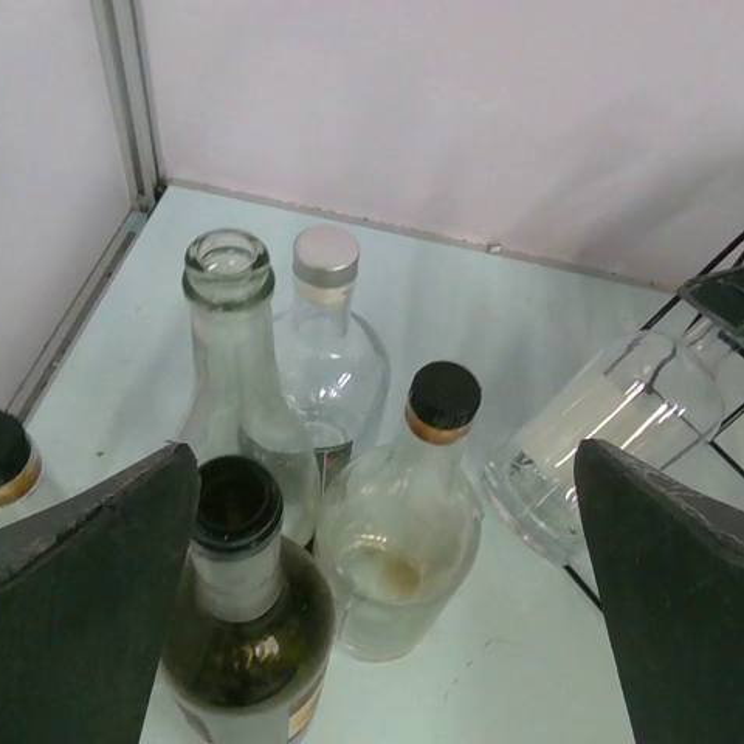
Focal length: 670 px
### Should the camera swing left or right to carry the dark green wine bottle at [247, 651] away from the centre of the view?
right

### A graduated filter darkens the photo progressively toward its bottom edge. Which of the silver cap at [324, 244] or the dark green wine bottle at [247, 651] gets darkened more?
the dark green wine bottle

